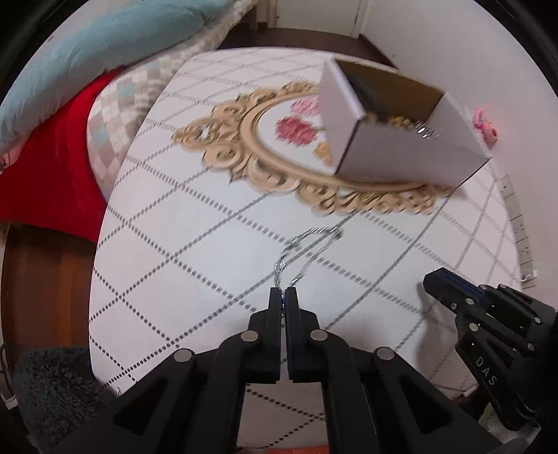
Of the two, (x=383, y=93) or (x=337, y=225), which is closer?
(x=337, y=225)

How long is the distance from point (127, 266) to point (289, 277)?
0.444 ft

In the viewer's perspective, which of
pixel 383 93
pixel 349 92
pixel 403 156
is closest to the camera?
pixel 349 92

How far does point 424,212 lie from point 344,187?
0.091m

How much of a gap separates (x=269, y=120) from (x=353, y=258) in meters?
0.165

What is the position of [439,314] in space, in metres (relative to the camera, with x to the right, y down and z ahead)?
(0.145, 0.070, 0.146)

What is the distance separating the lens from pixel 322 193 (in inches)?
7.00

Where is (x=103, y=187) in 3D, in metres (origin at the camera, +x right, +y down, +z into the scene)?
(-0.267, -0.075, 0.232)

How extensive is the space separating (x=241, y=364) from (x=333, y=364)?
0.103 feet

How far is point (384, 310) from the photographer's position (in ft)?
0.482

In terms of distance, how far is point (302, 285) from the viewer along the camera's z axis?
0.151 metres

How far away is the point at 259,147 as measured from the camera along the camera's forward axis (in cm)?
19.1

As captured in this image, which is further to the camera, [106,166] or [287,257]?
[106,166]

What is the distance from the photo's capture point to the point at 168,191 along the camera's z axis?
170 mm

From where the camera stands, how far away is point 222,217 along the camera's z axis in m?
0.165

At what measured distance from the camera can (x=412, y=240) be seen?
16.9 centimetres

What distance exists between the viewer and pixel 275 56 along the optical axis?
270 millimetres
